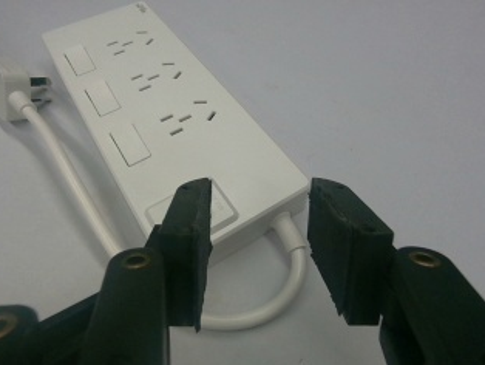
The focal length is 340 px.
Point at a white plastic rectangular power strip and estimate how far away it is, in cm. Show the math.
Pixel: (175, 133)
Edges: (106, 159), (230, 97)
Apparent size = √((230 - 106)² + (159 - 97)²) = 139 px
Actual size ≈ 8.1 cm
Depth = focal length × actual size / apparent size = 340 × 8.1 / 139 = 19.8 cm
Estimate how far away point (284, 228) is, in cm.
17.2
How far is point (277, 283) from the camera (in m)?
0.169
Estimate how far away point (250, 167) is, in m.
0.177
